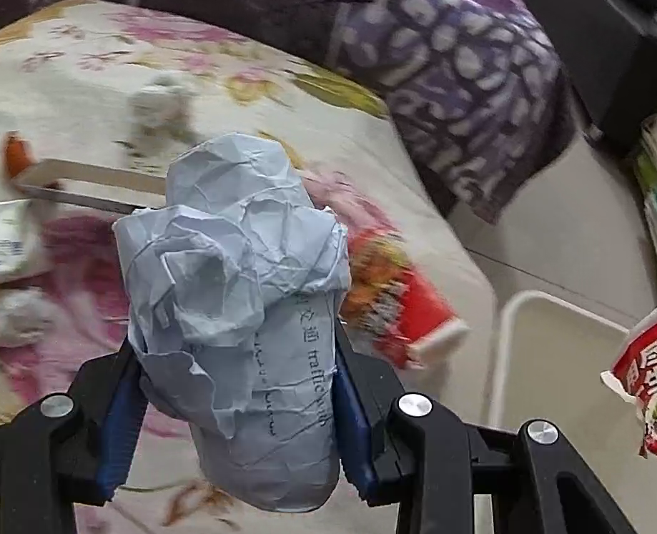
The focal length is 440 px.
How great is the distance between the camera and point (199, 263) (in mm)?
83

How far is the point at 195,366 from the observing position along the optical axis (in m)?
0.084

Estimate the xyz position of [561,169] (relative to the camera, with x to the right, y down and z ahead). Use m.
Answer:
(0.594, -0.219, 0.973)

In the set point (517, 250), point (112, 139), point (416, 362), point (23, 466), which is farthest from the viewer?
point (517, 250)

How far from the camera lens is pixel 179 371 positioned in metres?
0.084

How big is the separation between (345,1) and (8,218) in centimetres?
41.8

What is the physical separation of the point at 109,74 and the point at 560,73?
1.791ft

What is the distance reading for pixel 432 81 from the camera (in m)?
0.466

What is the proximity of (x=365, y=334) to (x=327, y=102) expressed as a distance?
0.257 m

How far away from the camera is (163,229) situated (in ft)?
0.283

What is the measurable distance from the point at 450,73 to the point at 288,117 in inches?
8.52

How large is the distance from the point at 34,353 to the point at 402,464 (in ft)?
0.737

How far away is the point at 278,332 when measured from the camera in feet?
0.298

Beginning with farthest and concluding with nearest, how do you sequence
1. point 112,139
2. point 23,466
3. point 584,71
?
point 584,71 > point 112,139 > point 23,466

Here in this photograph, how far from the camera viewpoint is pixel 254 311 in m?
0.086

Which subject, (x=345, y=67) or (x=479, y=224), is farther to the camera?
(x=479, y=224)

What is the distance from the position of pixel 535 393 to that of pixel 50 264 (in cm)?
35.9

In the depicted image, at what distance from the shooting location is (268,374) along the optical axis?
0.294ft

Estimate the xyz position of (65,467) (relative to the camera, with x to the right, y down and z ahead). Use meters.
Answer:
(-0.043, 0.037, 0.061)

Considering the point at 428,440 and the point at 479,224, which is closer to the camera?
the point at 428,440

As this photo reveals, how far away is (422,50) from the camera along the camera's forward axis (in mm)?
454

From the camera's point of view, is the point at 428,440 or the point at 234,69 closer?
the point at 428,440

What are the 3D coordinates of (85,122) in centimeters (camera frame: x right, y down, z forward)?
(-20.1, -11.9, 31.2)
